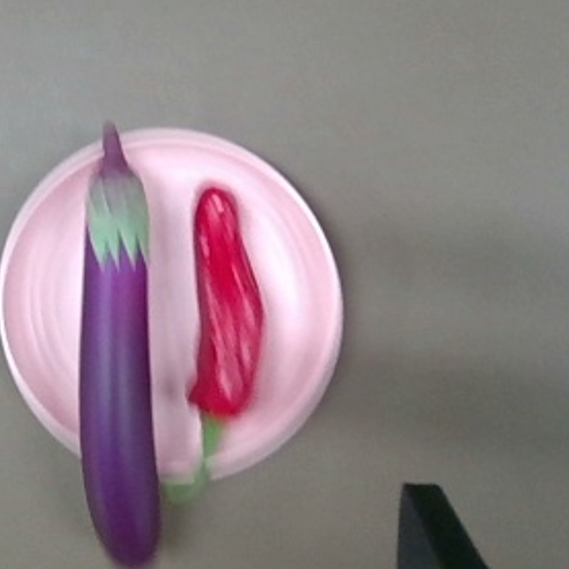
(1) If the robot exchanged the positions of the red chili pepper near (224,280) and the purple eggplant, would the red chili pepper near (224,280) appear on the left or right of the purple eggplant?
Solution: left
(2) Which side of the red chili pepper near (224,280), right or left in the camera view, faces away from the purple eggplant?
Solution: right
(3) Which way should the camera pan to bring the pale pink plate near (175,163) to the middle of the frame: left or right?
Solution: left
